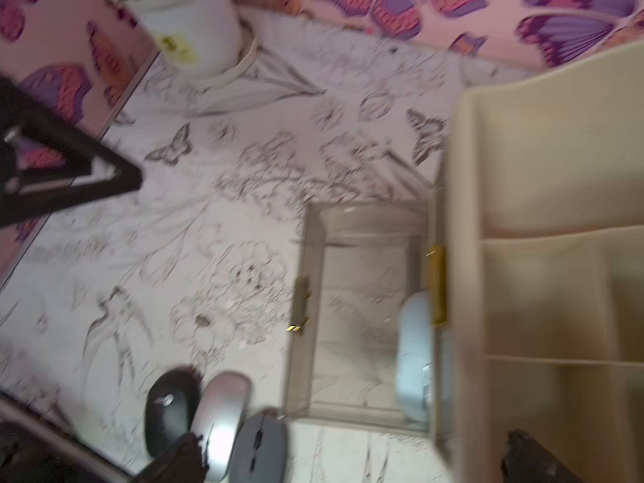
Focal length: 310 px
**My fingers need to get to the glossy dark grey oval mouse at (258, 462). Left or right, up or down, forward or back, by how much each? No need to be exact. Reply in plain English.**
The fingertips will meet the glossy dark grey oval mouse at (258, 462) after a gripper-frame move of 10 centimeters left, 24 centimeters down and 16 centimeters forward.

